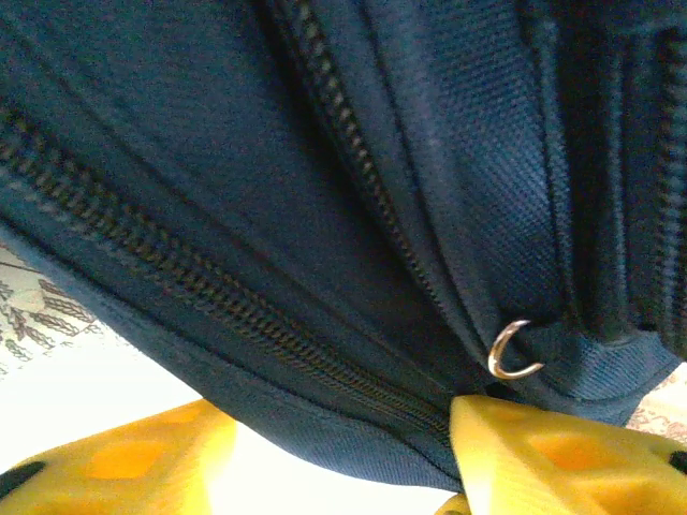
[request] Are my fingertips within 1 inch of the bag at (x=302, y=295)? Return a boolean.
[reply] False
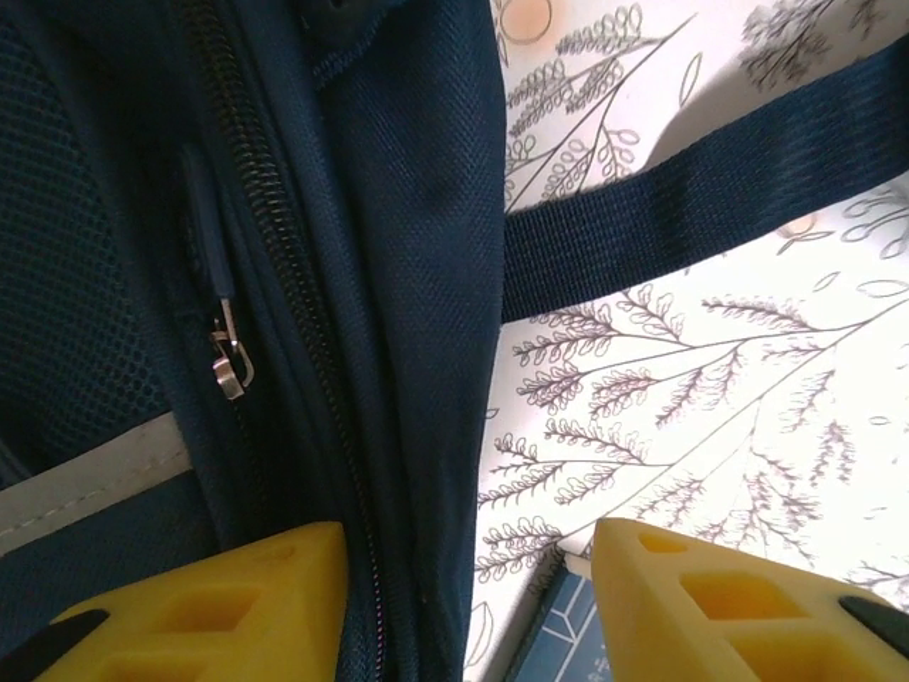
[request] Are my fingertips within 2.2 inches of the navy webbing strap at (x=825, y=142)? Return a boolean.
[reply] False
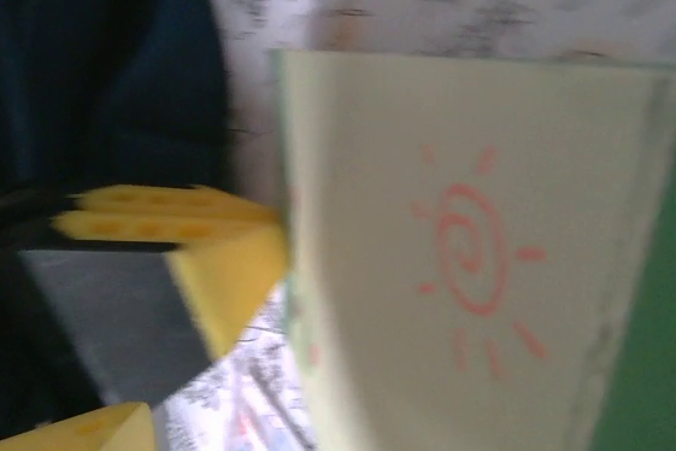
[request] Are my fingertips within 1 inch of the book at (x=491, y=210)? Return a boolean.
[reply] False
